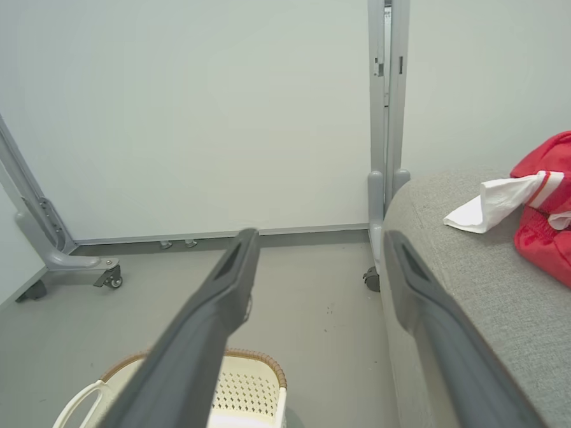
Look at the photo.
Operator: Work out how far point 187,172 is from the camera's viewpoint.
A. 40.6 centimeters
B. 86.6 centimeters
C. 126.4 centimeters
D. 59.3 centimeters
Robot: B.
Operator: what depth is point 30,287 at
A. 93.5 centimeters
B. 188.5 centimeters
C. 380.0 centimeters
Robot: A.
Operator: Distance between point 286,86 and point 227,4 please
A. 10.8 centimeters
B. 38.2 centimeters
C. 20.3 centimeters
D. 5.8 centimeters
Robot: C.
Operator: Which is nearer to us in this shot, point 227,4 or point 217,180?
A. point 227,4
B. point 217,180
Robot: A.
Operator: is point 524,367 further away than 40 centimeters from cam
A. No
B. Yes
Robot: A.
Operator: distance camera point 216,320
A. 7.7 centimeters
B. 4.6 centimeters
C. 13.0 centimeters
Robot: A.
Operator: What is the true 3D distance from point 524,367 to point 216,320?
A. 25.3 centimeters
B. 14.2 centimeters
C. 8.0 centimeters
D. 44.9 centimeters
Robot: A.
Operator: Depth of point 286,86 from the viewer?
A. 72.3 centimeters
B. 103.9 centimeters
C. 149.4 centimeters
Robot: A.
